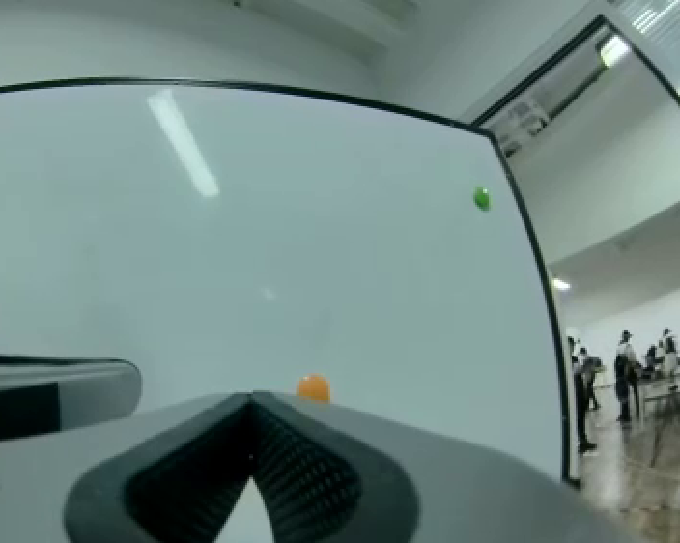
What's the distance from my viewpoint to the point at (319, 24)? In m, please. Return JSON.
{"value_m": 1.57}
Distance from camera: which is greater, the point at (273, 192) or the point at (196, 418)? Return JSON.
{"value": "point at (273, 192)"}
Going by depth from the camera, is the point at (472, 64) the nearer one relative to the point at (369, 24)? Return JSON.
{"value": true}
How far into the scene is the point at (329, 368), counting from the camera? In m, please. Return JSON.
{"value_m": 0.28}
